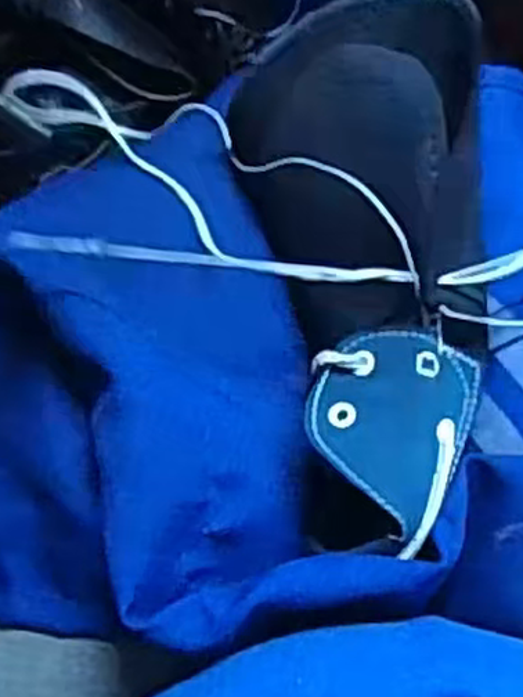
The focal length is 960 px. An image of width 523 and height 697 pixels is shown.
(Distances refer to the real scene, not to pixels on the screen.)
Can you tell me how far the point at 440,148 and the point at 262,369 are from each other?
100 mm

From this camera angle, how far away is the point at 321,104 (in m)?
0.35

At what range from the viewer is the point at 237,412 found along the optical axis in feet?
1.10

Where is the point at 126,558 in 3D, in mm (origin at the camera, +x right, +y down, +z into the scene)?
(-41, 65, 301)

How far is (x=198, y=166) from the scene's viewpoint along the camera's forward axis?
38.3 centimetres

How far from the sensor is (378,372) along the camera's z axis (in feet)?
1.08

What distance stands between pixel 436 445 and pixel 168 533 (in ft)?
0.31

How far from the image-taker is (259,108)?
363 millimetres

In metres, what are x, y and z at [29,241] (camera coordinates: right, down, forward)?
(-0.072, -0.033, 0.317)

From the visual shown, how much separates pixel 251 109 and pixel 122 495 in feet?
0.50

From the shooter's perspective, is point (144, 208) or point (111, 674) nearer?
point (111, 674)

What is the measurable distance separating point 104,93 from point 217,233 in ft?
1.06

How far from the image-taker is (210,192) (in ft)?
1.23

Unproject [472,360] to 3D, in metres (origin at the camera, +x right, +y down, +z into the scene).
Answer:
(0.076, 0.004, 0.338)

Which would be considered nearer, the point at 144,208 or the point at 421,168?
the point at 421,168

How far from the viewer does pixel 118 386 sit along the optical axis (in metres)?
0.32

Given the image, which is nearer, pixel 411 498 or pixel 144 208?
pixel 411 498

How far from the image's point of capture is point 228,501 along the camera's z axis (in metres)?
0.33

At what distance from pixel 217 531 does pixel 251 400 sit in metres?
0.05

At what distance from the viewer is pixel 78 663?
0.32 meters
